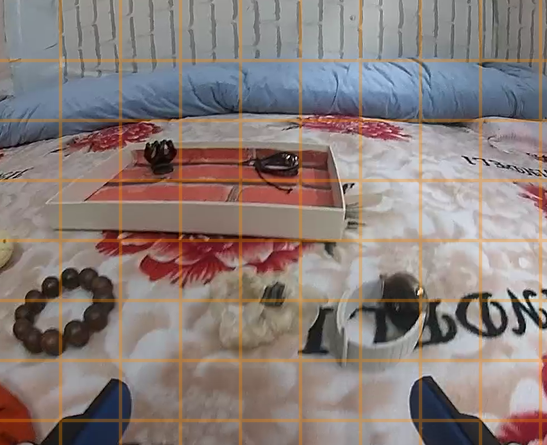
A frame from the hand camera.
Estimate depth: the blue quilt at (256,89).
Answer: 88.4 centimeters
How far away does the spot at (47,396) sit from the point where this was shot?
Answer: 15.8 centimeters
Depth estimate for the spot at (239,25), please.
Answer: 116.9 centimeters
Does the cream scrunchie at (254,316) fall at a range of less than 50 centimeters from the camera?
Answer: yes
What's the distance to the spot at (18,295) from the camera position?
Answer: 24.8 centimeters
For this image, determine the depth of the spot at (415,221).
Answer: 36.2 centimeters
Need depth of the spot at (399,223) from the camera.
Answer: 36.0 centimeters
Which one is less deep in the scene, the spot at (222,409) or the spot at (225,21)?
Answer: the spot at (222,409)
